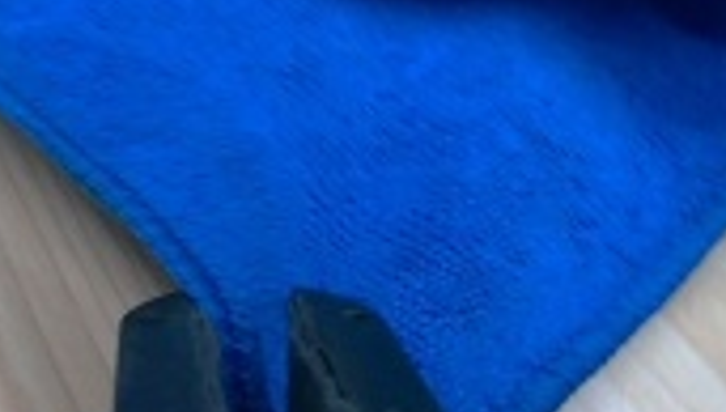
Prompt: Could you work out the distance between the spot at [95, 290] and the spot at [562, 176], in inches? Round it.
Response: roughly 3 inches

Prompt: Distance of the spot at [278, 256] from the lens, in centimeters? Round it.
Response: roughly 13 centimeters

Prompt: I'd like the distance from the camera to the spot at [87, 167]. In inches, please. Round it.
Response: roughly 5 inches

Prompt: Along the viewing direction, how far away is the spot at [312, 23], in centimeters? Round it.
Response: roughly 17 centimeters

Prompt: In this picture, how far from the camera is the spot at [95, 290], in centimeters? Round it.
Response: roughly 13 centimeters

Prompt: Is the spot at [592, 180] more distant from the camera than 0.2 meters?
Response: no

